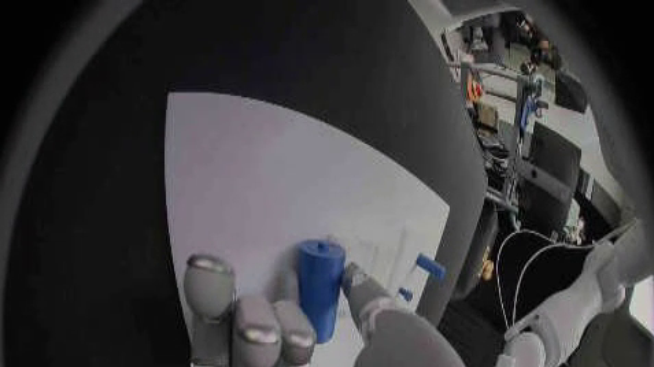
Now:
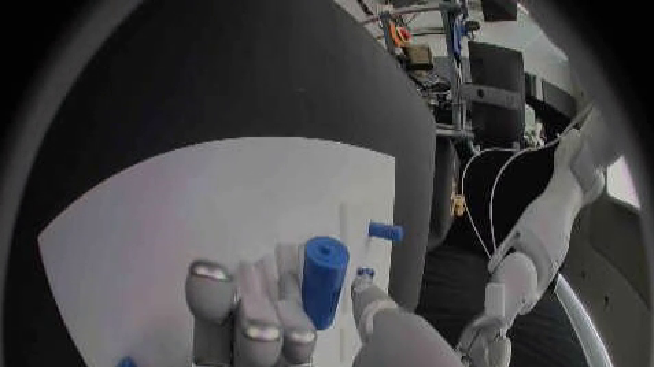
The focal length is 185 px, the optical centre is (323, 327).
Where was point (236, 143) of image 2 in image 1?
[350, 138]
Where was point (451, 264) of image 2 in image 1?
[467, 323]
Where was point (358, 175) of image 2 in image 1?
[420, 209]
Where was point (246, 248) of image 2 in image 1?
[332, 226]
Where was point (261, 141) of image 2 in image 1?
[366, 147]
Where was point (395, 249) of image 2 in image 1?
[428, 285]
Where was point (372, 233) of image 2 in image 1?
[418, 263]
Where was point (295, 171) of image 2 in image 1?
[381, 184]
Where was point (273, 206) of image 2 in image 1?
[360, 203]
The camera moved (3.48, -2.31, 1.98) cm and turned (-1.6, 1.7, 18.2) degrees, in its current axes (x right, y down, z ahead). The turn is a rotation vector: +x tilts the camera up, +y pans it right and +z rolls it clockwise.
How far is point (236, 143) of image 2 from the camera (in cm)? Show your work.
Same point in image 1: (350, 138)
Lens distortion: too large to triangulate
Estimated depth ≈ 8.6 cm
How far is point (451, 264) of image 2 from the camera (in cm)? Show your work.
Same point in image 1: (467, 323)
Lens distortion: too large to triangulate
Estimated depth ≈ 187.3 cm
